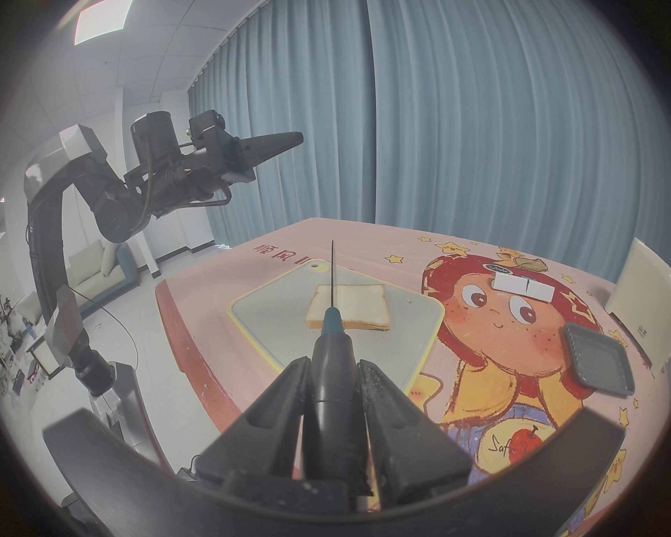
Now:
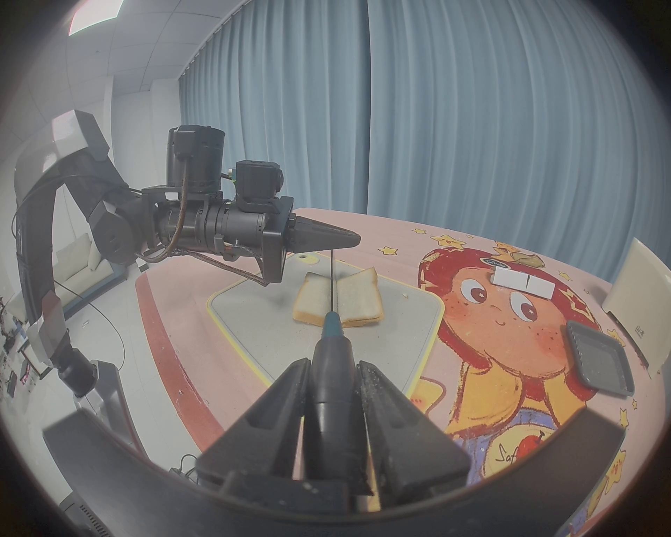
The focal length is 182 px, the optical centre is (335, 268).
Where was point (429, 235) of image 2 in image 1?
[434, 243]
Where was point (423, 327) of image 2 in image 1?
[424, 329]
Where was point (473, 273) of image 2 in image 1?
[474, 279]
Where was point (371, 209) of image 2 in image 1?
[379, 218]
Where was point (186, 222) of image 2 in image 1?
moved
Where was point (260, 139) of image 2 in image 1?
hidden
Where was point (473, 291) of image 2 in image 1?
[473, 295]
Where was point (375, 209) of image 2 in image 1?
[383, 217]
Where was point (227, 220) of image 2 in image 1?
moved
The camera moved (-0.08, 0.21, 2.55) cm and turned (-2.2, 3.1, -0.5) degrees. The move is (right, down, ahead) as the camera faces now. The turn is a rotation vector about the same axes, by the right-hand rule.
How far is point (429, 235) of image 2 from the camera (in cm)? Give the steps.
Match in image 1: (434, 243)
Lens distortion: too large to triangulate
Depth: about 40.9 cm
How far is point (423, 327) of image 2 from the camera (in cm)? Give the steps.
Match in image 1: (424, 329)
Lens distortion: too large to triangulate
Depth: about 17.5 cm
